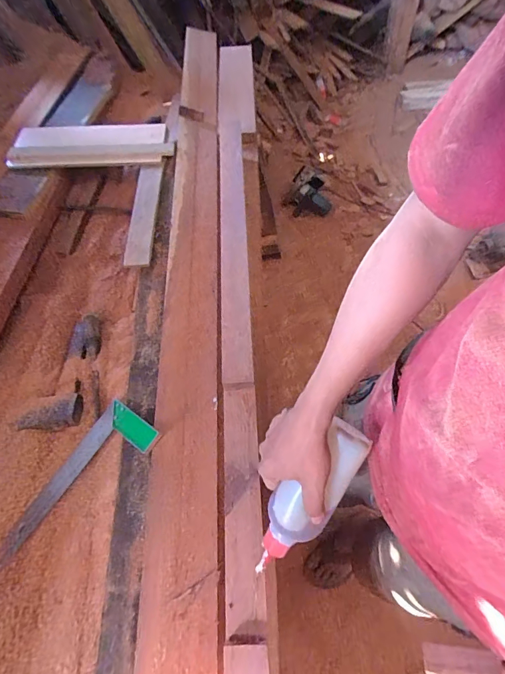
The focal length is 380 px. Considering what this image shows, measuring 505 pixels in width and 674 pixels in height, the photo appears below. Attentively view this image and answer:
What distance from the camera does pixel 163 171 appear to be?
0.929 m

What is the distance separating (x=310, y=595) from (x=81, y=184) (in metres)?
1.256

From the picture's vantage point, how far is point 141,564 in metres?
0.532

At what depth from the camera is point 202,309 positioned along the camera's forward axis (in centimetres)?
75.1

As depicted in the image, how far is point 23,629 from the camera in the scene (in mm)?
516

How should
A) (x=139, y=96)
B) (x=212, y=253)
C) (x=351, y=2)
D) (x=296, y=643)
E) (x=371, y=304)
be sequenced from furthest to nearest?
(x=351, y=2) > (x=139, y=96) > (x=296, y=643) > (x=212, y=253) > (x=371, y=304)

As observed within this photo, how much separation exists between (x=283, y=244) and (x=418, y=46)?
1692 mm

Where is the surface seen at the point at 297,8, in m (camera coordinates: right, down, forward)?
(0.255, -1.867, 2.137)

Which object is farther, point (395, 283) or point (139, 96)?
point (139, 96)

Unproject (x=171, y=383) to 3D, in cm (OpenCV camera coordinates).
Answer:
(-14.1, 8.2, 65.4)

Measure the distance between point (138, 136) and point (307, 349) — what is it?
91.4 cm

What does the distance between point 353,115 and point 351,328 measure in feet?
7.446

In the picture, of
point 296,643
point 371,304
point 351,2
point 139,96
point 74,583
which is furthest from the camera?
point 351,2

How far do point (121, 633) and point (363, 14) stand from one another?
115.79 inches

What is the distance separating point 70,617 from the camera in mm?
515

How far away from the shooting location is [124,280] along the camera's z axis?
2.699 feet

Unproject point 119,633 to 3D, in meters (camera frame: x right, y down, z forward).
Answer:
(-0.174, 0.388, 0.491)

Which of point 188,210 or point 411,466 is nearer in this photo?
point 411,466

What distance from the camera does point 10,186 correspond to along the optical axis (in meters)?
0.883

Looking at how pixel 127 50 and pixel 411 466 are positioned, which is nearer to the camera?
pixel 411 466

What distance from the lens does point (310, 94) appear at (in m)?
2.119

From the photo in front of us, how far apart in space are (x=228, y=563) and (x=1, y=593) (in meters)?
0.337

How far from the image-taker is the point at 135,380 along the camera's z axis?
2.192 ft
